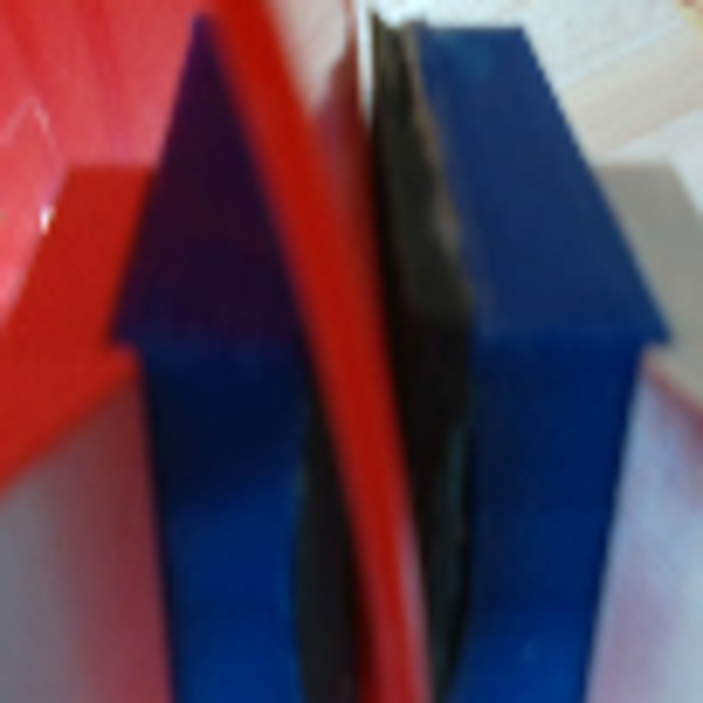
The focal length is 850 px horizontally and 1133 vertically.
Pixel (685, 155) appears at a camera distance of 45.0cm.
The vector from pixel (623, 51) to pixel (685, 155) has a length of 5.8cm.
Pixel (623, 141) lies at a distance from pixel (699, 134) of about 3.9cm.
